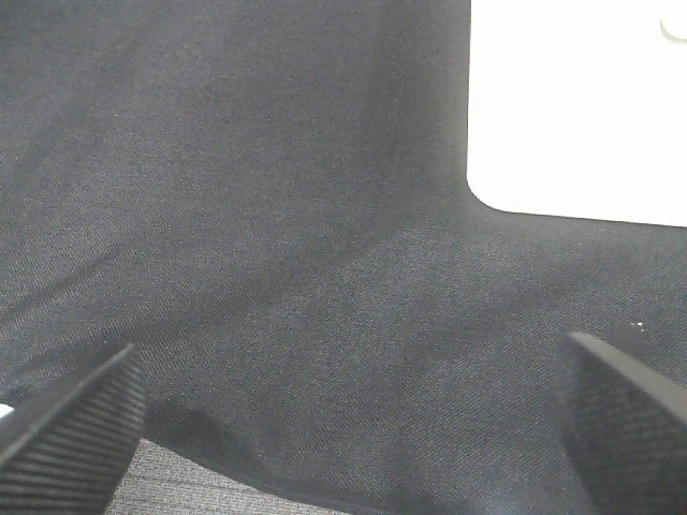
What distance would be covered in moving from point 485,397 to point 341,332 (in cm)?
10.0

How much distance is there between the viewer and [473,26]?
0.53 meters

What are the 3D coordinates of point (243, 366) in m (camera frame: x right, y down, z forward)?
(-0.065, 0.082, 0.348)

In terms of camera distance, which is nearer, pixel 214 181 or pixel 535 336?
pixel 535 336

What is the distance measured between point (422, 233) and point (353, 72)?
190mm

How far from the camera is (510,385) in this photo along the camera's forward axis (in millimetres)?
339

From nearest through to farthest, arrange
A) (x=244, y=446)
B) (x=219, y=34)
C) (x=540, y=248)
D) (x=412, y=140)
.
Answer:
(x=244, y=446), (x=540, y=248), (x=412, y=140), (x=219, y=34)

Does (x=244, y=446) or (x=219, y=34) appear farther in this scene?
(x=219, y=34)

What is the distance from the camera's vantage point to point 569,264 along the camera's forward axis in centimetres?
38.8

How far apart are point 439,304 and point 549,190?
0.439ft

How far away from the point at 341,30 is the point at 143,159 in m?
0.24

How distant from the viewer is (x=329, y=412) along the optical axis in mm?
331

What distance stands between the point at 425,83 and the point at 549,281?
0.22m

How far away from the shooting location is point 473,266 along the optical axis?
0.39m

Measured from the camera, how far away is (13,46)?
0.53 meters

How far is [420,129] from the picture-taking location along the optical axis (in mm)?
464

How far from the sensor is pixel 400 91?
0.49 meters

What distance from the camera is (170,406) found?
1.095 feet

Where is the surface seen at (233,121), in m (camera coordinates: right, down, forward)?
(-0.097, -0.103, 0.472)

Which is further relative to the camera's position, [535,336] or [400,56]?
[400,56]

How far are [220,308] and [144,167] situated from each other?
151 mm

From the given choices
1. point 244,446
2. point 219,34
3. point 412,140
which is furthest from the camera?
point 219,34

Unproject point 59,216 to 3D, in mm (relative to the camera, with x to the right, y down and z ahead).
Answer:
(-218, -18, 416)
